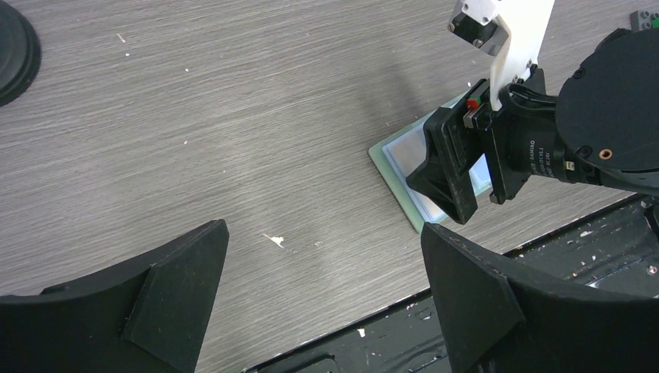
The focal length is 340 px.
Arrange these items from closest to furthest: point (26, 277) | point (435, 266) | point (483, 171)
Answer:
point (435, 266), point (26, 277), point (483, 171)

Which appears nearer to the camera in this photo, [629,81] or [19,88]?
[629,81]

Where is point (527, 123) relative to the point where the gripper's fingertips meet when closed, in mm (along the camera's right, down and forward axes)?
(136, -61, 75)

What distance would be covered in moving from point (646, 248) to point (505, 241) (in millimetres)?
187

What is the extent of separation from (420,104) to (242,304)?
275 mm

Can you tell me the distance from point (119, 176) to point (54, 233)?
0.07 meters

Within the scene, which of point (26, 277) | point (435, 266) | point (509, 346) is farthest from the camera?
point (26, 277)

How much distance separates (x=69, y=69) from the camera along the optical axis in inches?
12.09

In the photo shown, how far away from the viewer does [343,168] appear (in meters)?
0.34

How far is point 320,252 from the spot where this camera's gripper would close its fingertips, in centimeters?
18.3

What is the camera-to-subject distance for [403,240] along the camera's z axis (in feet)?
1.13

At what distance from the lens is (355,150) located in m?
0.35

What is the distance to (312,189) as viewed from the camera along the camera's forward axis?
0.33 meters

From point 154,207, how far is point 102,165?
0.06 metres

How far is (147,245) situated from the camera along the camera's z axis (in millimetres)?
299

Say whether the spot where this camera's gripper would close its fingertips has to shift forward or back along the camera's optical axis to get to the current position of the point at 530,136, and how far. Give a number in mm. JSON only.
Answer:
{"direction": "forward", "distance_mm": 72}

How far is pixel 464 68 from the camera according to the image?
38.5cm

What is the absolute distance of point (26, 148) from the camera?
292 mm

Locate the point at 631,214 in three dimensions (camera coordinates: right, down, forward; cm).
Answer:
(36.4, 3.3, 40.0)

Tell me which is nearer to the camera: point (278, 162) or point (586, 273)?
point (278, 162)

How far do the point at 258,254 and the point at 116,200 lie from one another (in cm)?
13.5

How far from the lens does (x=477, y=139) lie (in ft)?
0.80

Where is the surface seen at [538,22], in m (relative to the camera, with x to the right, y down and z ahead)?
(0.134, -0.105, 0.213)

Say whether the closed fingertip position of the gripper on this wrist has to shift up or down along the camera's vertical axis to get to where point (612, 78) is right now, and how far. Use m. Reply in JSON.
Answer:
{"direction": "up", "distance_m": 0.063}

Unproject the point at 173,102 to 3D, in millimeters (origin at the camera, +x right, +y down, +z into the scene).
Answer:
(-149, -82, 321)

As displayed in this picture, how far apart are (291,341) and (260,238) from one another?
9.9 centimetres

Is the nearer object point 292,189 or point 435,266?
point 435,266
